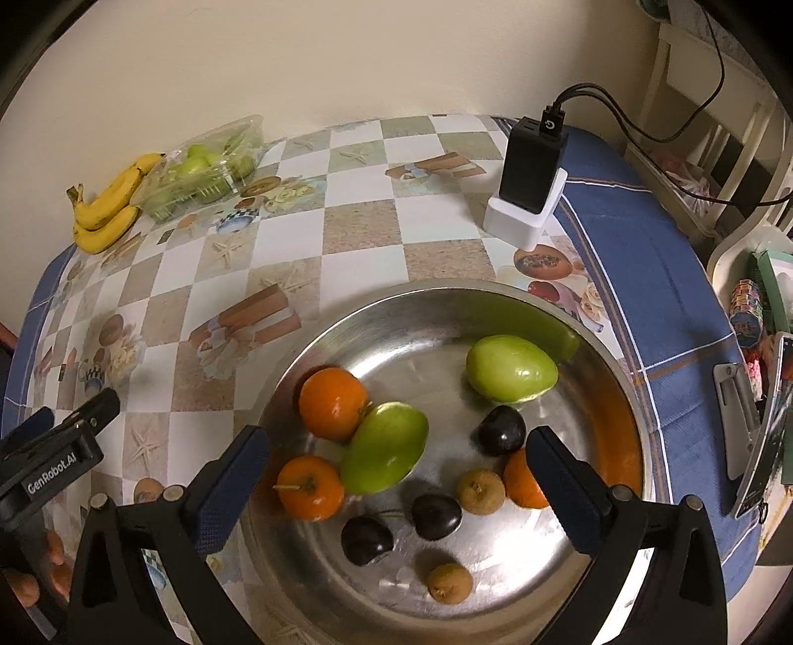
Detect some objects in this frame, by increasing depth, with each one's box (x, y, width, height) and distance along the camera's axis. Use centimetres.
small brown fruit: [427, 563, 47, 42], 11.6 cm
dark purple plum: [340, 516, 54, 51], 12.9 cm
round metal tray: [243, 280, 408, 365], 13.0 cm
dark purple plum: [410, 493, 52, 48], 13.4 cm
small brown fruit: [456, 469, 50, 47], 13.4 cm
green fruit: [340, 402, 89, 93], 14.2 cm
dark purple plum: [474, 405, 53, 51], 14.8 cm
green fruit: [466, 335, 93, 68], 15.4 cm
black power adapter: [499, 106, 68, 108], 15.8 cm
white plug adapter: [483, 167, 85, 84], 21.2 cm
clear plastic fruit container: [130, 115, 137, 108], 25.2 cm
green fruit: [172, 156, 38, 21], 26.6 cm
green fruit: [194, 175, 37, 29], 27.6 cm
green fruit: [227, 155, 29, 27], 28.0 cm
green fruit: [187, 144, 25, 15], 29.6 cm

